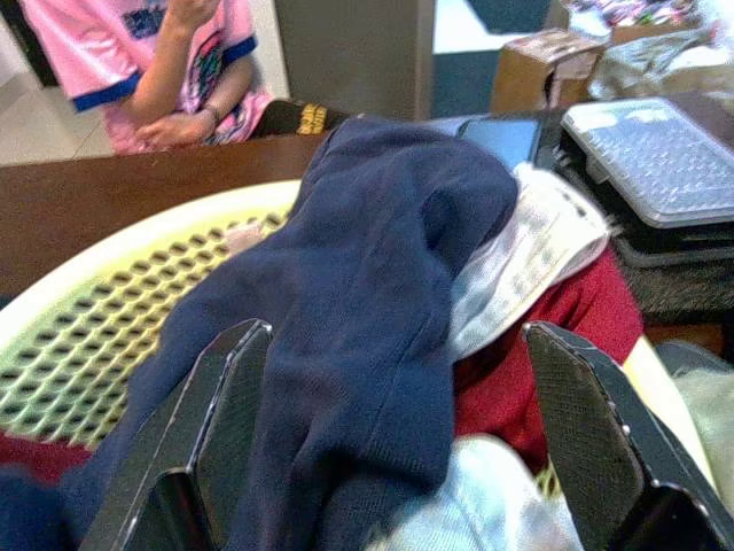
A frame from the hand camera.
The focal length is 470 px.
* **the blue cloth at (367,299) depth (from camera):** 17.1 centimetres
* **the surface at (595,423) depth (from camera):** 8.2 centimetres
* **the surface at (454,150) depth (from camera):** 21.1 centimetres
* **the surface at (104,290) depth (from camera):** 25.3 centimetres
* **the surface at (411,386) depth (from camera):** 14.1 centimetres
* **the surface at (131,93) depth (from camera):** 85.5 centimetres
